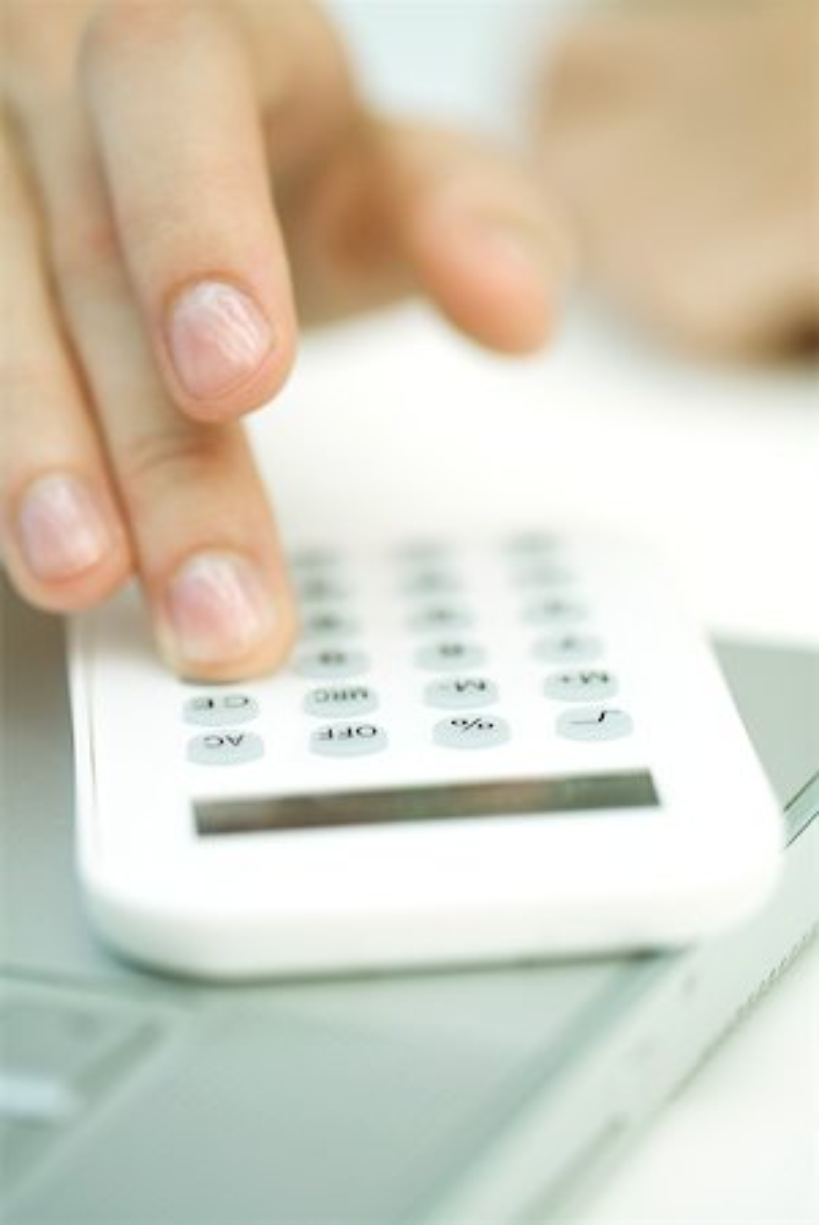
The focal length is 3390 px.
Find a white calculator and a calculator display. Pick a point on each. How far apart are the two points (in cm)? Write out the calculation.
White calculator: pixel (425, 771), depth: about 34.5 cm
Calculator display: pixel (428, 804), depth: about 33.7 cm
Gap in the image plane: about 0.3 cm
Depth gap = 34.5 - 33.7 = 0.8 cm
Total distance = sqrt(gap in the image plane^2 + depth gap^2) = sqrt(0.3^2 + 0.8^2) = 0.9 cm
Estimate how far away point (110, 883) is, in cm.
32.5
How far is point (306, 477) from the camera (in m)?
0.504
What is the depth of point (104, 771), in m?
0.348
